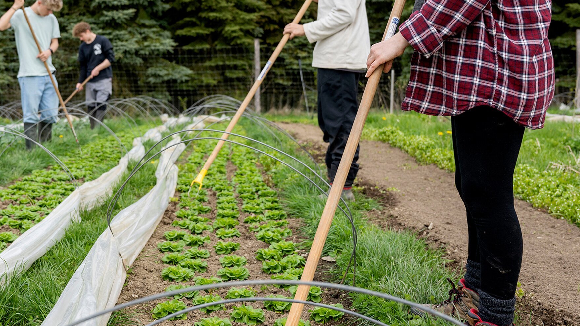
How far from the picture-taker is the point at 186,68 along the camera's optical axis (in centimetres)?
1233

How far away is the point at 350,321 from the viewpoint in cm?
231

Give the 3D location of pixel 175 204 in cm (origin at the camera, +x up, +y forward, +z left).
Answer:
(-31, 390, 86)

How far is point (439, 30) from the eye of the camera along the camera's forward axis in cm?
166

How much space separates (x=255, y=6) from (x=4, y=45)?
6397 millimetres

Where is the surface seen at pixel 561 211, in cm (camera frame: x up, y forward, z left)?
(-31, 361, -173)

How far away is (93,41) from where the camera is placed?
278 inches

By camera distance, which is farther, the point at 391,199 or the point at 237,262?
the point at 391,199

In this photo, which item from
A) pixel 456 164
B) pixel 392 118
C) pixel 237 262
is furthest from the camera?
pixel 392 118

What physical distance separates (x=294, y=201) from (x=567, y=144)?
3.25 metres

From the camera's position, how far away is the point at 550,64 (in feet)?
5.56

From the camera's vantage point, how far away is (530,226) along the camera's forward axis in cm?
347

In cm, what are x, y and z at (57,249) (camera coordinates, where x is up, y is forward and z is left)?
(-47, 279, 126)

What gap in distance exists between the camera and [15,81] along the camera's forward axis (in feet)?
39.7

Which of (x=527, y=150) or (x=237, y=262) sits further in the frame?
(x=527, y=150)

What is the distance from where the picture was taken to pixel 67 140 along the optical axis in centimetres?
575

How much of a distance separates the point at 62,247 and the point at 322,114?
72.6 inches

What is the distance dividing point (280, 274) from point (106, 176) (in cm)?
208

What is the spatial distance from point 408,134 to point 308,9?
906cm

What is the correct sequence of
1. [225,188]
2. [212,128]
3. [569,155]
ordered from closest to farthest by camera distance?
[225,188], [569,155], [212,128]

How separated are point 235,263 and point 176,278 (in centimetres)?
32

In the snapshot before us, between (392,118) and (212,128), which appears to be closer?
(212,128)

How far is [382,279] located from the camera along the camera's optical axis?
2383 mm
